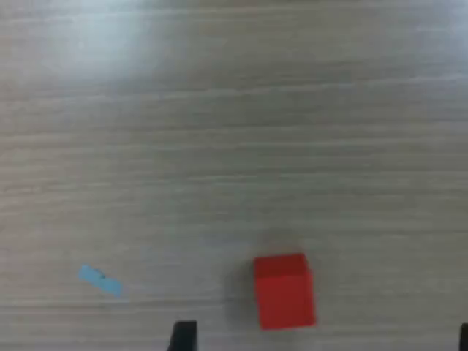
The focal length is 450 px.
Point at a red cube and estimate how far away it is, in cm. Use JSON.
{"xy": [283, 277], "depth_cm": 19.8}
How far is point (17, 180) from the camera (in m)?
0.220
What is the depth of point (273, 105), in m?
0.209
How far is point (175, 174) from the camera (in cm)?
21.7
